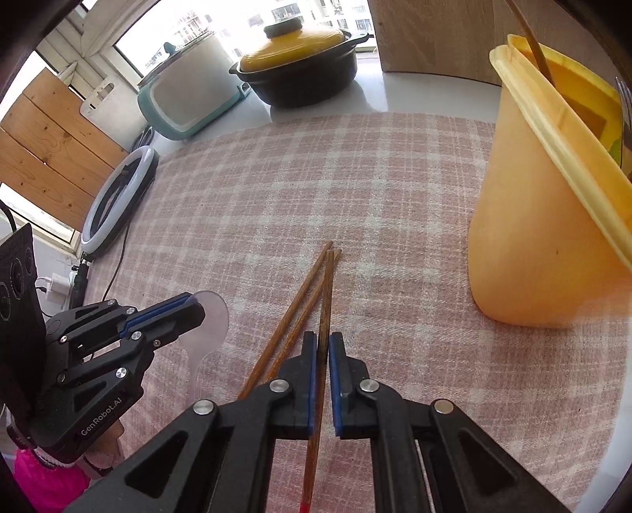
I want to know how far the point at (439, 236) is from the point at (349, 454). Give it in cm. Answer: Just about 17.1 centimeters.
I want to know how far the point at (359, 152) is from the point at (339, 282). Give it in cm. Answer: Just about 13.1 centimeters.
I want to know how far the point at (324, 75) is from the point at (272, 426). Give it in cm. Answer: Just about 32.4 centimeters.
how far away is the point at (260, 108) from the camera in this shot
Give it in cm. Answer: Its depth is about 30.0 centimeters.
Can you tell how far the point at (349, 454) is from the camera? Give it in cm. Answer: Around 13.4 centimeters.
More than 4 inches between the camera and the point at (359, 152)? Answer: yep
